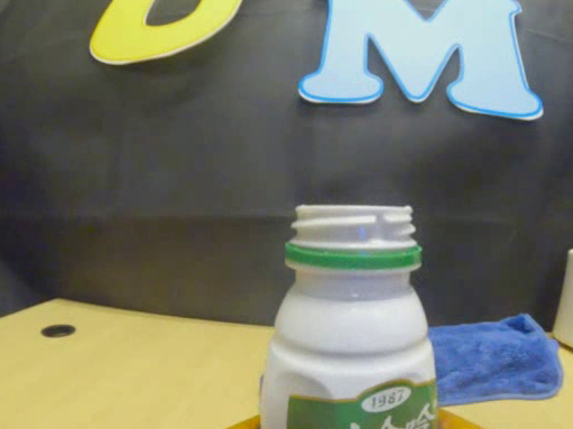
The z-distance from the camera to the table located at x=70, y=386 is 289 mm.
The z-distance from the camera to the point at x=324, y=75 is 480 mm.
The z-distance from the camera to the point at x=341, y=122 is 474 mm.
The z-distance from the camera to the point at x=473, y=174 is 439 mm.
